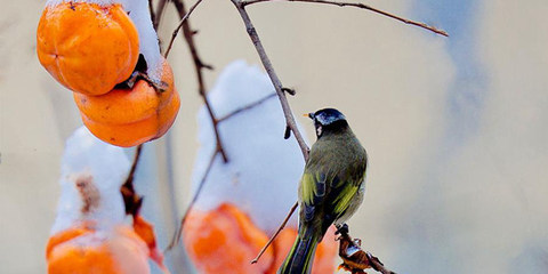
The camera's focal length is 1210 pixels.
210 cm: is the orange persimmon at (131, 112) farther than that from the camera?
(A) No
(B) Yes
A
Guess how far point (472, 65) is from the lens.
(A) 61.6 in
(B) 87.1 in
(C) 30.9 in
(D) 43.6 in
D
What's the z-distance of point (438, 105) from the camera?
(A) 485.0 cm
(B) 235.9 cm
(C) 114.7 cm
C
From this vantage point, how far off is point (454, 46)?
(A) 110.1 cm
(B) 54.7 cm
A
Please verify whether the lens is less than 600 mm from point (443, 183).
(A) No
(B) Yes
A
